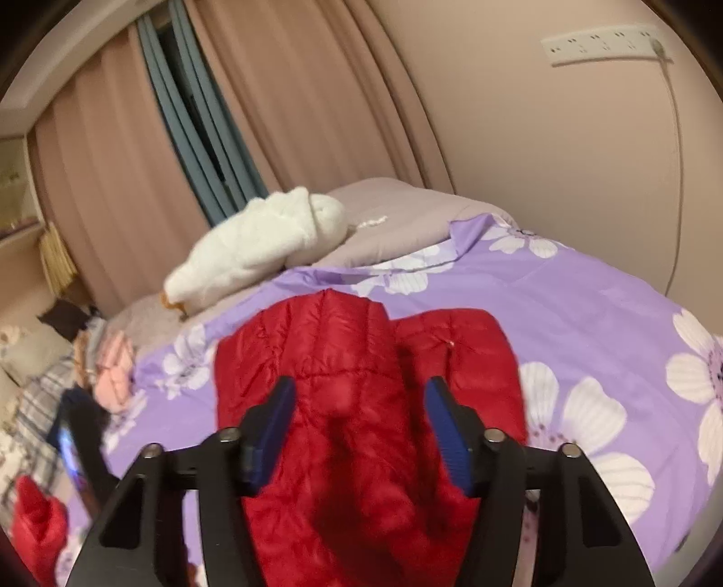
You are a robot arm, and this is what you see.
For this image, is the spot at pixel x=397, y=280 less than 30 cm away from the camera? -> No.
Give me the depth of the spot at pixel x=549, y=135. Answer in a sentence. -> The depth is 62.1 cm.
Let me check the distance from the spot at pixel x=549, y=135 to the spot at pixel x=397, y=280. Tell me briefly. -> Best guess: 77.2 cm.
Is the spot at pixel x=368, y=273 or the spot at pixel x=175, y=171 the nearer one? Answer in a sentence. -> That would be the spot at pixel x=368, y=273.
